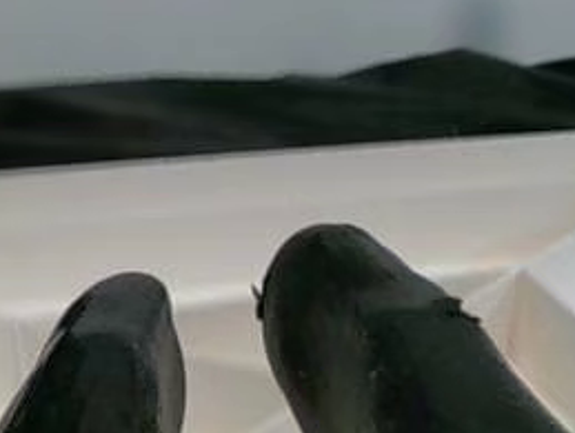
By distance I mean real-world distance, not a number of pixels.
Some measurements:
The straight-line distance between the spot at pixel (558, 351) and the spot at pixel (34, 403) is 0.25 m.
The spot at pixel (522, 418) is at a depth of 0.07 m.
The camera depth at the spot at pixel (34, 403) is 0.07 m.
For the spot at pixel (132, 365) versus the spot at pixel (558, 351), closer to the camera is the spot at pixel (132, 365).
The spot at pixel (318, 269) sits 0.09 m from the camera.
